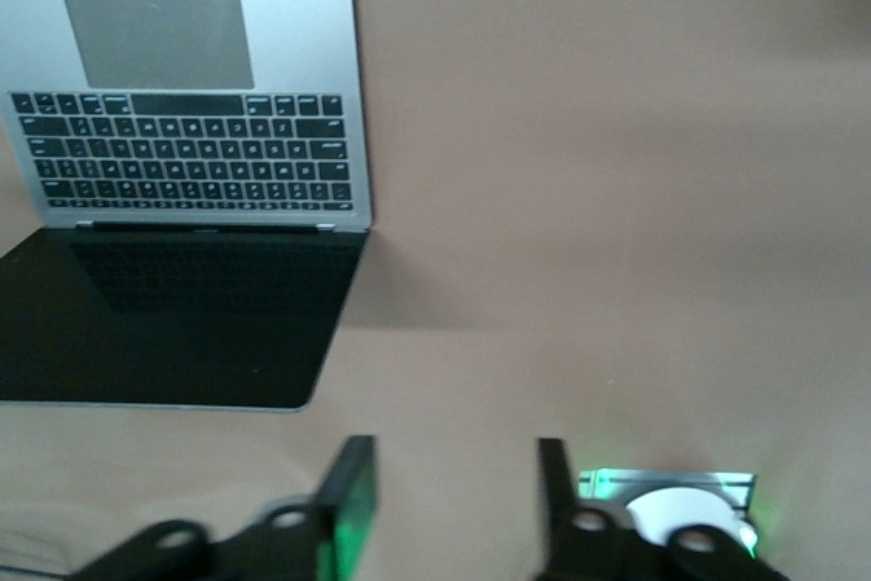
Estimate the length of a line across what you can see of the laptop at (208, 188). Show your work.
Actual size ≈ 30.5 cm
Edge pixels: (27, 188), (369, 188)
Size in the image = 369 - 27 = 342 px
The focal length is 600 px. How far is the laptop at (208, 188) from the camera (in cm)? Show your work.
Depth = focal length · actual size / size in the image = 600 · 30.5 / 342 = 53.5 cm
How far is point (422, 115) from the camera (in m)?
0.496
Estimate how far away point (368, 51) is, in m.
0.474
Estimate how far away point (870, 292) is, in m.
0.562
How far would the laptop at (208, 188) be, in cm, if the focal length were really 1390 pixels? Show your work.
Depth = focal length · actual size / size in the image = 1390 · 30.5 / 342 = 124.0 cm
